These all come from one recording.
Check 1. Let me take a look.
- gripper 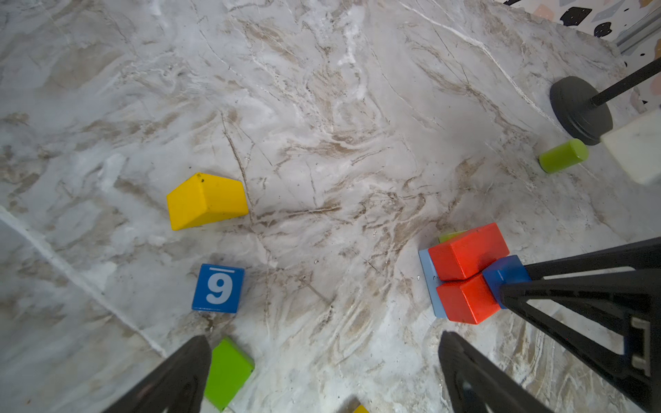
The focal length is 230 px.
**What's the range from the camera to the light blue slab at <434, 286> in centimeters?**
22.1

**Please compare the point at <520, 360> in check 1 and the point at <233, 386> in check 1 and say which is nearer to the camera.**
point at <233, 386> in check 1

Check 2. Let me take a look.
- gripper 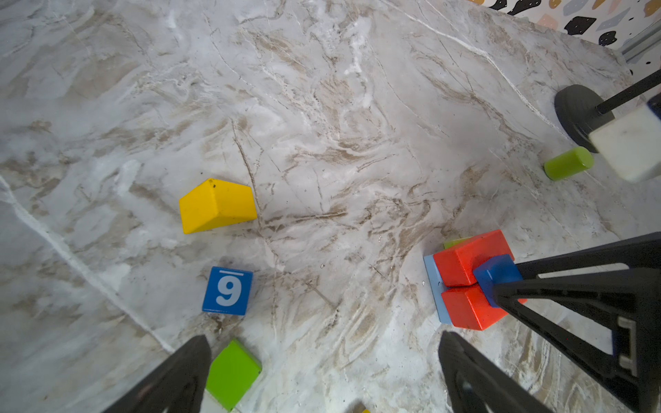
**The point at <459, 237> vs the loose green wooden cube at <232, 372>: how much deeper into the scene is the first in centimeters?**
9.9

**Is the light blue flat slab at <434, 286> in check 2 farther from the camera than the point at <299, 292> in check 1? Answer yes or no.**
Yes

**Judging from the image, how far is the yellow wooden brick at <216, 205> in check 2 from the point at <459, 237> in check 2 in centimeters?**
24.6

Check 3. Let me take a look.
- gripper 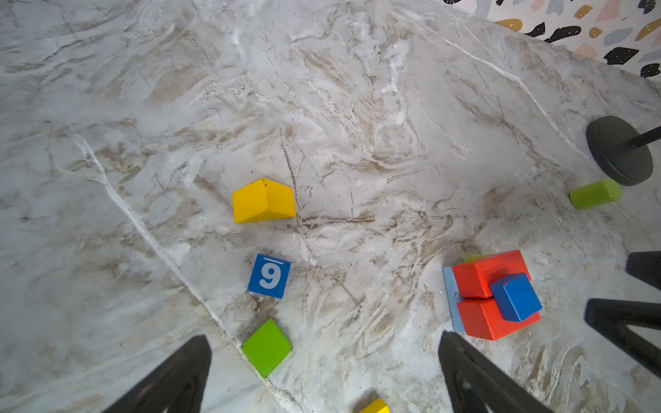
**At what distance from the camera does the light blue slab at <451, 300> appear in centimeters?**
24.2

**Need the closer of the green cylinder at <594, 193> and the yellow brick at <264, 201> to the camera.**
yellow brick

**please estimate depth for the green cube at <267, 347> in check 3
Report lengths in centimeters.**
18.4

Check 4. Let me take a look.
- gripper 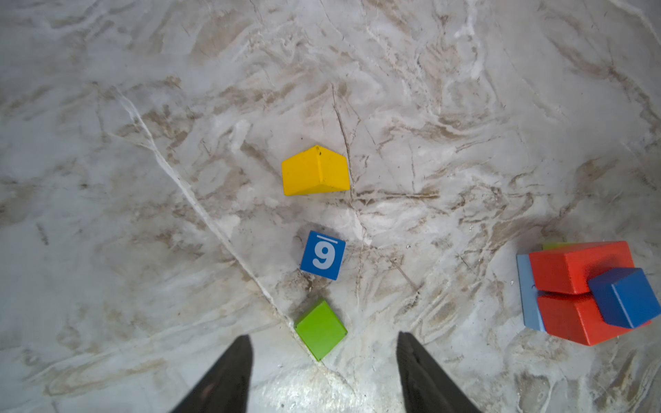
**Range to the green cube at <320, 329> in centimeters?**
17.4

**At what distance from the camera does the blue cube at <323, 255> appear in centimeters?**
18.2

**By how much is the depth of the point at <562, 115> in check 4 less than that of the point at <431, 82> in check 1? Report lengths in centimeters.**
6.0

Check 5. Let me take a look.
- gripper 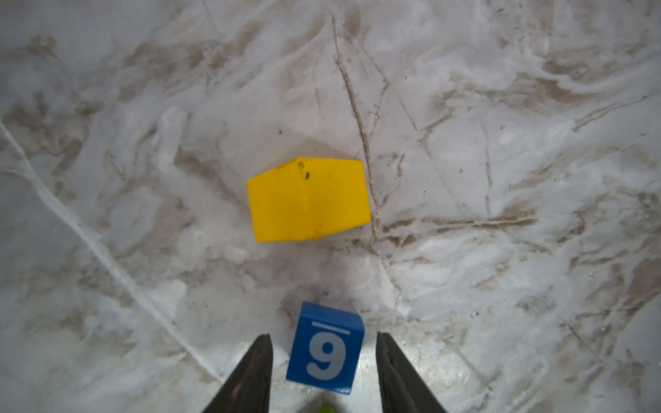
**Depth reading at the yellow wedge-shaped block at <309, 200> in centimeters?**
8.8

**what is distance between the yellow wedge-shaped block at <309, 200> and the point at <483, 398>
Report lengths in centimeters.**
13.3

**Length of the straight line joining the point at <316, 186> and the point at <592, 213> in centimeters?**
14.4

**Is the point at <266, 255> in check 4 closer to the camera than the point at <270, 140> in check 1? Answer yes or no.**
Yes

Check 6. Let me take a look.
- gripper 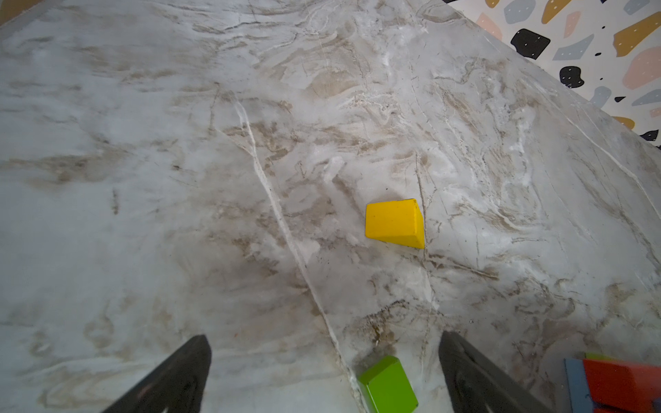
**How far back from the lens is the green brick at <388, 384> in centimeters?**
15.4

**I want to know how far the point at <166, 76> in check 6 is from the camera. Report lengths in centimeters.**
19.3

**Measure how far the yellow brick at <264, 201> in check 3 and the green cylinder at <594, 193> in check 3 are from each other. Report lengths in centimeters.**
42.4

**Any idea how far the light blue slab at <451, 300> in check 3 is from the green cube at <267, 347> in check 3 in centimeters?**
18.8

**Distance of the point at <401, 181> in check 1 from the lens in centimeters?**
25.3

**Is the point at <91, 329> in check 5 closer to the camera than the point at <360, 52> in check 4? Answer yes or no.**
Yes

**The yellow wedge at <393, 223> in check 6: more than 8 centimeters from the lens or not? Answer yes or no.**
Yes

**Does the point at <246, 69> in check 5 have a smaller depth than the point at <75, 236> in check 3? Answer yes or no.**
Yes

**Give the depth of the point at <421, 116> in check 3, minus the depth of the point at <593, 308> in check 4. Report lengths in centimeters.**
13.8

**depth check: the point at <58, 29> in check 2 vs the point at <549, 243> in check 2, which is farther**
point at <549, 243> in check 2

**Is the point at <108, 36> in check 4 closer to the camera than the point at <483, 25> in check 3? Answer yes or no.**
Yes

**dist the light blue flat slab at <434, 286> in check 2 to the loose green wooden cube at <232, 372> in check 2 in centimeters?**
18.6

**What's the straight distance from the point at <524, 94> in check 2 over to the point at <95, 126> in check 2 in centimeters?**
54.4

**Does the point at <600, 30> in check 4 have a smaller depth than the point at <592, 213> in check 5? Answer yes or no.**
No

